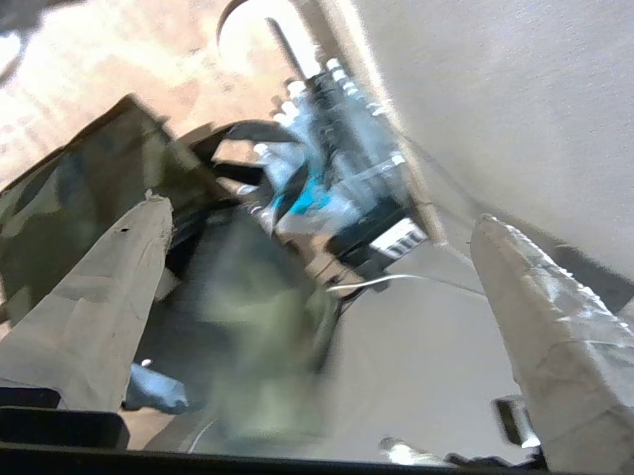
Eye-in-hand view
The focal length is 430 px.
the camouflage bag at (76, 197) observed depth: 327 mm.
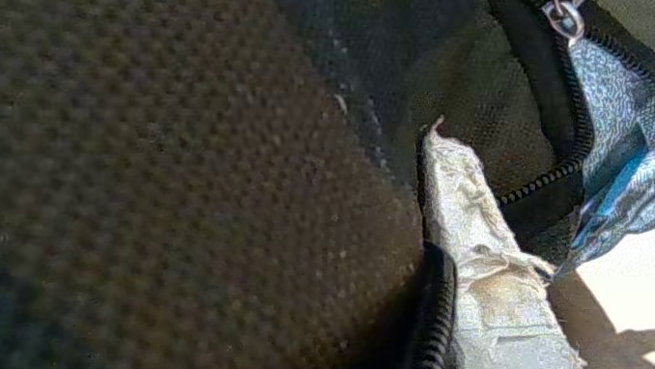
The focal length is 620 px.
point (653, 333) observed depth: 545 mm.
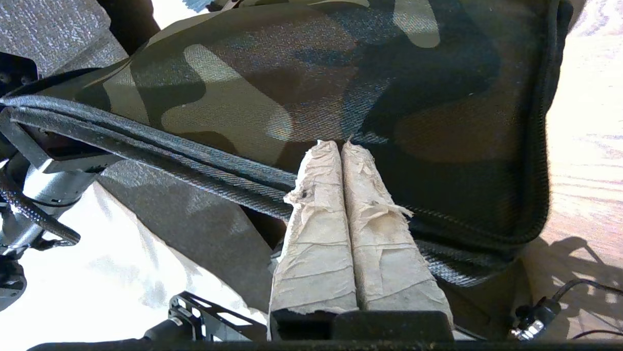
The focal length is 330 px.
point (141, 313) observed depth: 739 mm.
